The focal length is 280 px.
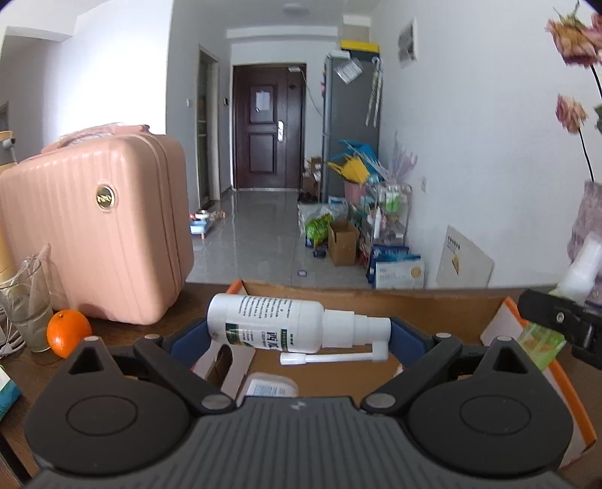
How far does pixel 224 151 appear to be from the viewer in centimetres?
395.9

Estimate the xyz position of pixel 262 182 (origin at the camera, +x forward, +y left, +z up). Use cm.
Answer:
(452.5, 60.6, 111.3)

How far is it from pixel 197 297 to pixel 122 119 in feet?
8.48

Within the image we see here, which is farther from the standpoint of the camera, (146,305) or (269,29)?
(269,29)

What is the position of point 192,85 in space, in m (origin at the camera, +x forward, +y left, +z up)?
(2.547, 1.177, 1.814)

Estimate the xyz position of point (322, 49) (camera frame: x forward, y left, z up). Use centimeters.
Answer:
(352.9, -35.5, 311.3)

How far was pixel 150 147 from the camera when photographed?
261 millimetres

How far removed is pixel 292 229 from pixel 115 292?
103.45 inches

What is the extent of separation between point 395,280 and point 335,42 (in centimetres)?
389.4

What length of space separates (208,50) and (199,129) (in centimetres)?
107.4

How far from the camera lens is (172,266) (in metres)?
0.32

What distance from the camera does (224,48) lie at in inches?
131.04

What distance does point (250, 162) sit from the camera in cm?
438.7

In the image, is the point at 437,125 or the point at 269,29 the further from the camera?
the point at 269,29

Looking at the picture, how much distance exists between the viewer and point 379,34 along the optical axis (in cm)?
220.5

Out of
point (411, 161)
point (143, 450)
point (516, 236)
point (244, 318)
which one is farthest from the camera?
point (411, 161)

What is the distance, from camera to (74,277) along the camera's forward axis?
273 mm

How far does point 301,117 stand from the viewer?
13.411ft

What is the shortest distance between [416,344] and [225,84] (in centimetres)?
443.1

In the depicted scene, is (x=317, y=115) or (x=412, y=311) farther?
(x=317, y=115)

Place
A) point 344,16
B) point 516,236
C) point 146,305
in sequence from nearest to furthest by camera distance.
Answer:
point 146,305
point 516,236
point 344,16

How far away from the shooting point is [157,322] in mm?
330

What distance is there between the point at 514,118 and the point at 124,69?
292.5 cm
